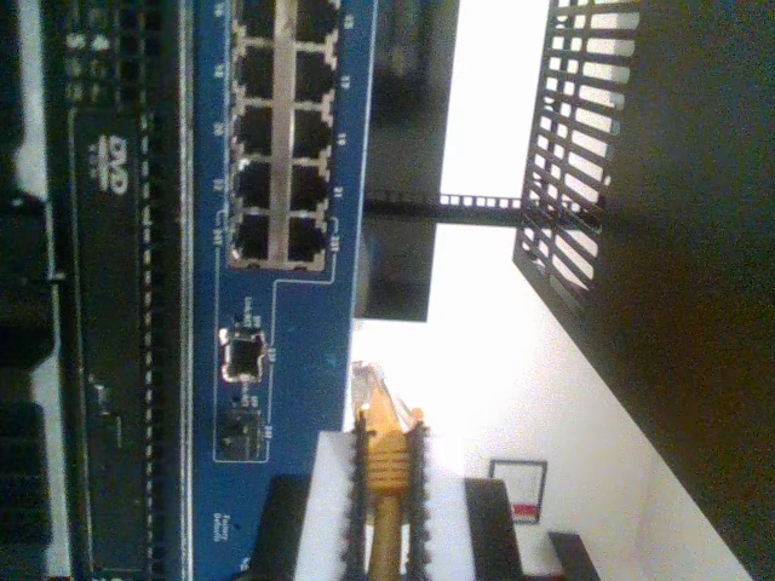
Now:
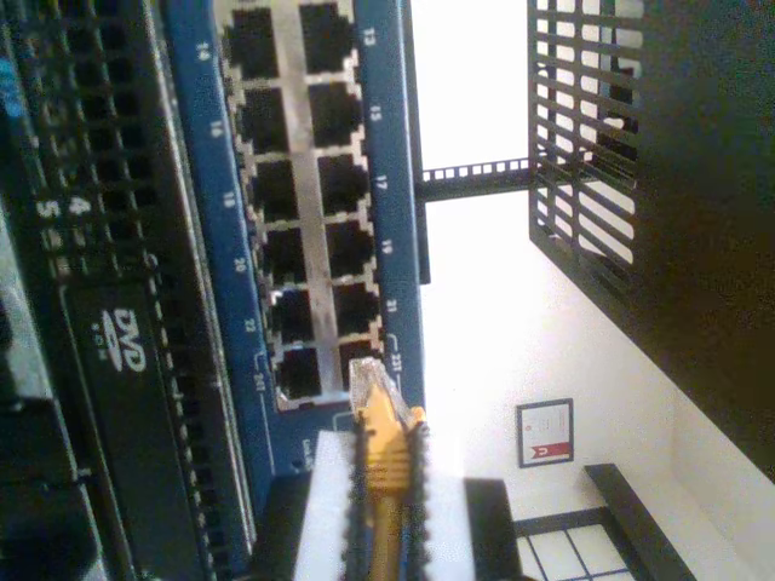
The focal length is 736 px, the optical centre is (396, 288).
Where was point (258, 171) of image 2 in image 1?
[246, 52]
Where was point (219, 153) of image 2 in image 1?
[218, 29]
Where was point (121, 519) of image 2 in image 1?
[82, 323]
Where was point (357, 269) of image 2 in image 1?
[314, 154]
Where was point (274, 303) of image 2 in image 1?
[241, 169]
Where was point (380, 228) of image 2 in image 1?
[339, 122]
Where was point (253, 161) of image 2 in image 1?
[244, 42]
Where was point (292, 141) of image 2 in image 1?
[278, 30]
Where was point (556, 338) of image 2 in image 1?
[540, 397]
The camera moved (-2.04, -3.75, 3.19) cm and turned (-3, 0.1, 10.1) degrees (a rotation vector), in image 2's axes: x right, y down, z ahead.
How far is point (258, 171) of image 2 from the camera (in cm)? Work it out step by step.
Same point in image 1: (246, 52)
Lens distortion: small
With the camera's turn undone = (246, 52) rotated by (3, -0.1, -10.1) degrees = (199, 40)
Disparity in y = 40 − 171 = -131 px
Pixels from centre = 40 − 288 = -248 px
Depth = (focal length × move down − pixels from centre × move ahead) / disparity = (736 × (-3.75) − (-248) × 3.19) / (-131) = (-2760 − (-791.12)) / (-131) = -1968.88 / (-131) = 15.0 cm
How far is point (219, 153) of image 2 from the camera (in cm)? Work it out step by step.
Same point in image 1: (218, 29)
Lens distortion: small
With the camera's turn undone = (218, 29) rotated by (3, -0.1, -10.1) degrees = (166, 21)
Disparity in y = 21 − 153 = -132 px
Pixels from centre = 21 − 288 = -267 px
Depth = (focal length × move down − pixels from centre × move ahead) / disparity = (736 × (-3.75) − (-267) × 3.19) / (-132) = (-2760 − (-851.73)) / (-132) = -1908.27 / (-132) = 14.5 cm
